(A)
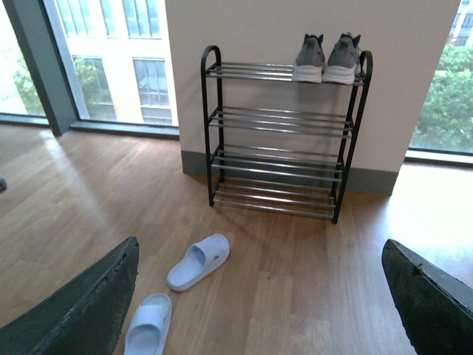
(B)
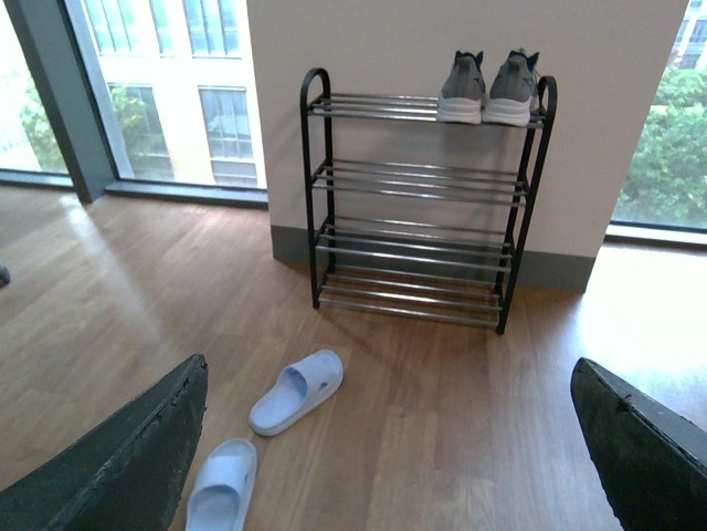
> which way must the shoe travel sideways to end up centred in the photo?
Left.
